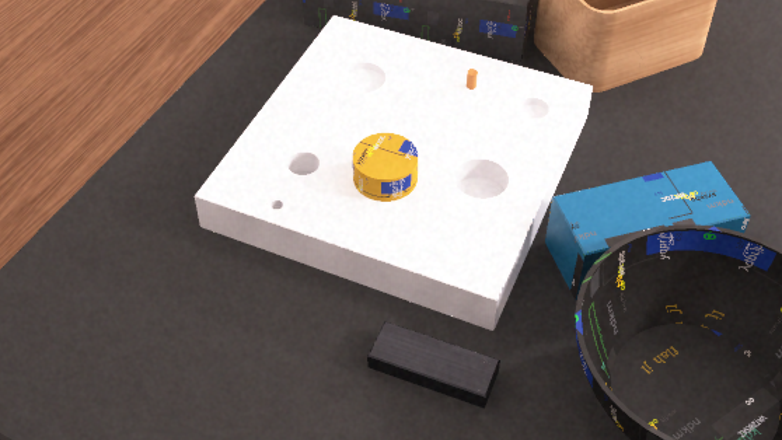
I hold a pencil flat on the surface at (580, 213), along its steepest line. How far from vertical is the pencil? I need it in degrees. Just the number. 90
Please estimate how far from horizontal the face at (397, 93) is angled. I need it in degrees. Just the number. 0
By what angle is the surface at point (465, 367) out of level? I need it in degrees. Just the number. 0
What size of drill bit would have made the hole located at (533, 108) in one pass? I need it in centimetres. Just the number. 1.9
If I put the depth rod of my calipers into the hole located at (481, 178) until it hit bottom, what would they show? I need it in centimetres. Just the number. 1.5
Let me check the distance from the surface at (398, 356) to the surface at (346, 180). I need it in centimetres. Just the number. 11.2
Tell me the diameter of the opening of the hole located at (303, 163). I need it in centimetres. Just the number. 1.9
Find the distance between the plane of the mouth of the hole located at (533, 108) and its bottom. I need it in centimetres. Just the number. 0.6
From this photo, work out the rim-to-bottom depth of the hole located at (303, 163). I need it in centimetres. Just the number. 1.6
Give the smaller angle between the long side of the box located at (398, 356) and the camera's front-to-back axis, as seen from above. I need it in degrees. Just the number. 68
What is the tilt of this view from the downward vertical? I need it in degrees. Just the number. 41
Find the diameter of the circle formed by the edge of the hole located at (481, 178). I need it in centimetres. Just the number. 3.1
